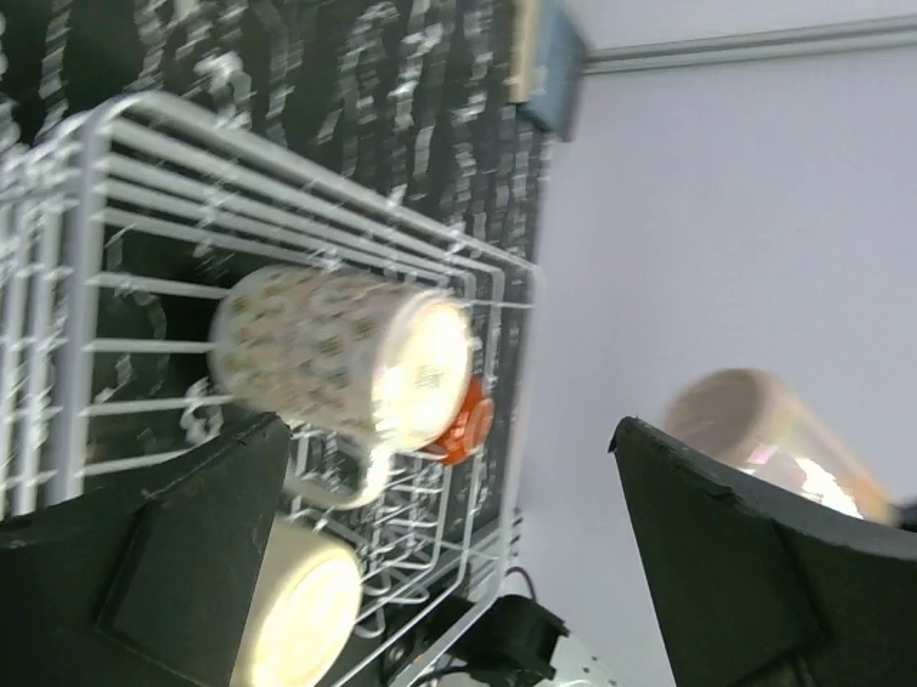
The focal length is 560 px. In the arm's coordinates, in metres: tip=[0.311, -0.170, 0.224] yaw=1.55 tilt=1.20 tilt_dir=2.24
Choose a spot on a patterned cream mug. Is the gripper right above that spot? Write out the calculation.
Patterned cream mug: at (351, 354)
Spot straight below the gripper: (25, 337)
Gap right in the picture: about 0.080 m
Gap up in the picture: about -0.010 m
Picture right, in the arm's axes = (cos(yaw), sin(yaw)) = (cos(1.55), sin(1.55)) = (0.021, 1.000)
Picture up, in the arm's axes = (-sin(yaw), cos(yaw)) = (-1.000, 0.021)
Move = gap right * picture right + gap up * picture up = 0.080 * (0.021, 1.000) + (-0.010) * (-1.000, 0.021) = (0.012, 0.080) m
Target = tip + move = (0.311, -0.170) + (0.012, 0.080) = (0.323, -0.090) m
Length of the move = sqrt(0.012^2 + 0.080^2) = 0.081 m
Lined up (within 0.02 m)? 0.081 >= 0.02, so no
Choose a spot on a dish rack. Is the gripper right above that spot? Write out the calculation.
Dish rack: at (148, 203)
Spot straight below the gripper: (25, 337)
Gap right in the picture: about 0.062 m
Gap up in the picture: about 0.058 m
Picture right, in the arm's axes = (cos(yaw), sin(yaw)) = (cos(1.55), sin(1.55)) = (0.021, 1.000)
Picture up, in the arm's axes = (-sin(yaw), cos(yaw)) = (-1.000, 0.021)
Move = gap right * picture right + gap up * picture up = 0.062 * (0.021, 1.000) + 0.058 * (-1.000, 0.021) = (-0.057, 0.063) m
Target = tip + move = (0.311, -0.170) + (-0.057, 0.063) = (0.254, -0.107) m
Length of the move = sqrt((-0.057)^2 + 0.063^2) = 0.085 m
Lined up (within 0.02 m)? 0.085 >= 0.02, so no
